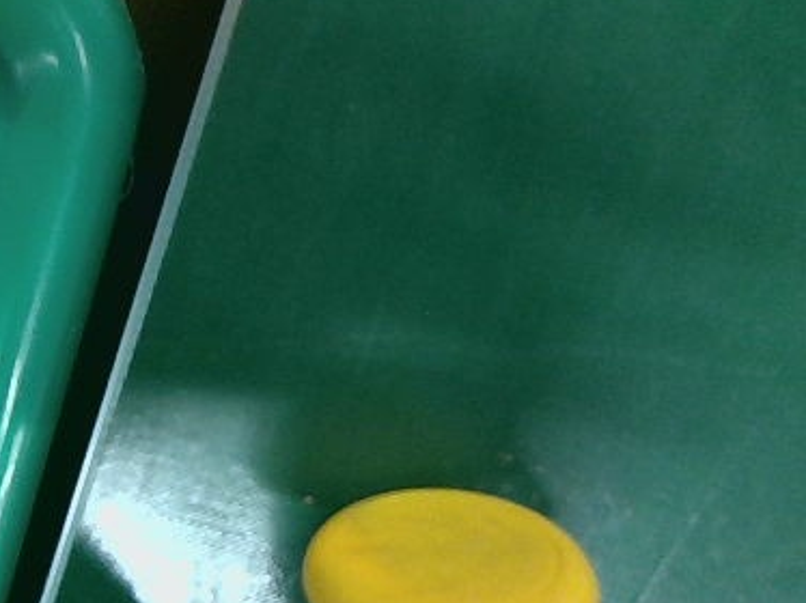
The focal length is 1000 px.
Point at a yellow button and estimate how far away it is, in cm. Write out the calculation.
Position in the image: (451, 584)
Opposite edges: (304, 586), (598, 586)
Size in the image = 598 - 304 = 294 px
Real size ~ 4.0 cm
Depth = focal length * real size / size in the image = 1000 * 4.0 / 294 = 13.6 cm
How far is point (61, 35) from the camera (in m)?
0.161
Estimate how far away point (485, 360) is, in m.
0.148
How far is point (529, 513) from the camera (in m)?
0.147
